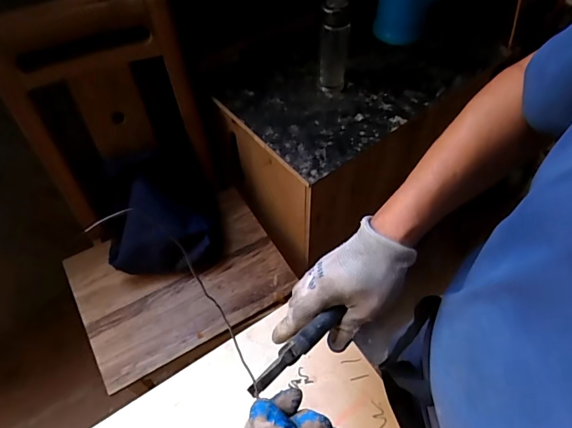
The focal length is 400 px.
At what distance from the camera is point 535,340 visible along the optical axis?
0.257 m

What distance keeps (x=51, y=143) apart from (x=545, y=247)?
92.0 cm

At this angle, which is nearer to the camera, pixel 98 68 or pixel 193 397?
pixel 193 397

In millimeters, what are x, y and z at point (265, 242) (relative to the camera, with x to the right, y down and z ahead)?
(-54, 78, 1081)

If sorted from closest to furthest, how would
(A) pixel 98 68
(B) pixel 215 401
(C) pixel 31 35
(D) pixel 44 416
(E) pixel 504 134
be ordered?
(E) pixel 504 134 → (B) pixel 215 401 → (C) pixel 31 35 → (A) pixel 98 68 → (D) pixel 44 416

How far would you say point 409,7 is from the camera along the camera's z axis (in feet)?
3.116

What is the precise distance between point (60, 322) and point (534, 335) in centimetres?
146.2

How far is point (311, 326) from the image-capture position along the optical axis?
1.311 ft

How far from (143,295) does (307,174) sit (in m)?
0.514

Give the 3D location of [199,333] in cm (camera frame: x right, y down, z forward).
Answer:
(-20.1, 27.9, 94.1)

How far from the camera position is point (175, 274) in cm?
101.8

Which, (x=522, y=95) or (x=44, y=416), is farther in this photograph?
(x=44, y=416)

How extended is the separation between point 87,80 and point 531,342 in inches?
33.89

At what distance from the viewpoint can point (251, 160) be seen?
100.5cm

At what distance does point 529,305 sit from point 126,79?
833 millimetres

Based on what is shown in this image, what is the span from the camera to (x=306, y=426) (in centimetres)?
32.9

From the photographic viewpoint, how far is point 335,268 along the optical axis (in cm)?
40.8

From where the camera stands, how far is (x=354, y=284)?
39.0 centimetres

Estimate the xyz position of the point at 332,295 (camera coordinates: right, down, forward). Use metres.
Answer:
(0.046, 0.081, 0.395)

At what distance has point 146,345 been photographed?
93.1cm

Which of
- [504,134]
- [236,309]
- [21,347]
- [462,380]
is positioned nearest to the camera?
[462,380]

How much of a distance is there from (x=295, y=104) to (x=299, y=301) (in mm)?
597

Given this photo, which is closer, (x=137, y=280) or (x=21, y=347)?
(x=137, y=280)
